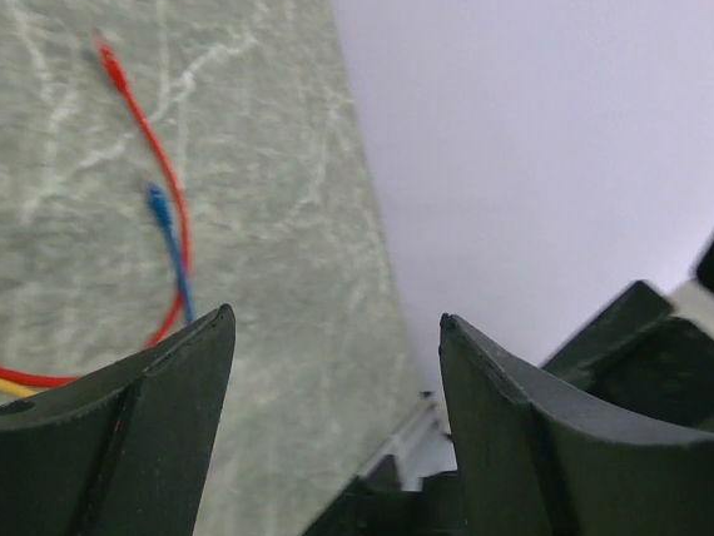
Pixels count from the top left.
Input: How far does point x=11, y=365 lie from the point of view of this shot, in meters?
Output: About 0.271m from the camera.
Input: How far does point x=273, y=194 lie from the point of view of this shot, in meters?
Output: About 0.527m from the camera.
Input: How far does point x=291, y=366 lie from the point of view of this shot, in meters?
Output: About 0.493m from the camera.
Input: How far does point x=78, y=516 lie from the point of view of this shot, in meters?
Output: About 0.068m from the camera.
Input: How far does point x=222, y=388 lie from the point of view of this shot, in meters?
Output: About 0.138m from the camera.
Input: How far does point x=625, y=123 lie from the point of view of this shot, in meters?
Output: About 0.635m from the camera.
